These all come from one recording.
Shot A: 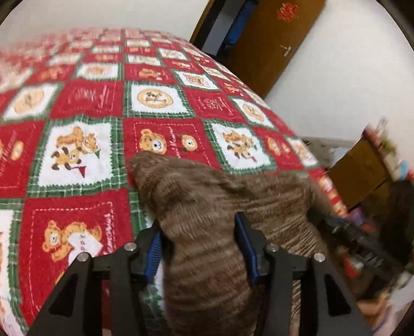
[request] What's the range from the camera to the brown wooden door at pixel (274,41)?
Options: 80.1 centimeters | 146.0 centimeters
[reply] 146.0 centimeters
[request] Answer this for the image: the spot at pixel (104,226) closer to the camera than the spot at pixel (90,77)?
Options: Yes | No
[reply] Yes
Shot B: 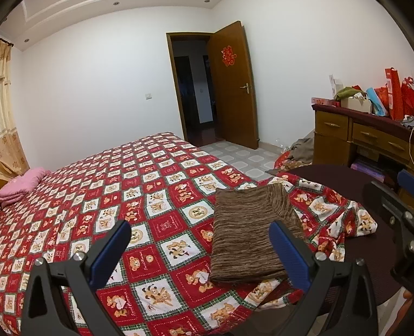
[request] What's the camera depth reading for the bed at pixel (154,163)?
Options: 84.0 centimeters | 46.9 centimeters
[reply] 84.0 centimeters
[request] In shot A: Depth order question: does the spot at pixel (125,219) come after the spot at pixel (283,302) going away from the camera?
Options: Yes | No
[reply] Yes
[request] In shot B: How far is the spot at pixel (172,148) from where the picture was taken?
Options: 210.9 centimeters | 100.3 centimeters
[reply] 100.3 centimeters
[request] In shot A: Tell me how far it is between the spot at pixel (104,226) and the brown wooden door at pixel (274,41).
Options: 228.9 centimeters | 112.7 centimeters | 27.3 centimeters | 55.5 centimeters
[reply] 228.9 centimeters
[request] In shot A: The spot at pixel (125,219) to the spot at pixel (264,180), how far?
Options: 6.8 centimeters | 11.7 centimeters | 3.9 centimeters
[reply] 11.7 centimeters
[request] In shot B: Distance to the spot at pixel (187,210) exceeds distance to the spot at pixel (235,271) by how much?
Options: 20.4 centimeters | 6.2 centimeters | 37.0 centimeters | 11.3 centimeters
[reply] 20.4 centimeters
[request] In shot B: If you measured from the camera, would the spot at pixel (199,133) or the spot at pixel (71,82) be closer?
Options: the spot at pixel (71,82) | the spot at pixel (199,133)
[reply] the spot at pixel (71,82)
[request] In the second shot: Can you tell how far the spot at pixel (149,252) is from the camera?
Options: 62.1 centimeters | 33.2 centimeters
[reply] 33.2 centimeters
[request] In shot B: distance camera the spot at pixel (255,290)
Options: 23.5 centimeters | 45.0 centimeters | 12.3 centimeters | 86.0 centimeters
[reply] 23.5 centimeters
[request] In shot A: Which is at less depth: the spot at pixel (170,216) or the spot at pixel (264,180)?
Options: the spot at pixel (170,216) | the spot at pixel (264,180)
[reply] the spot at pixel (170,216)
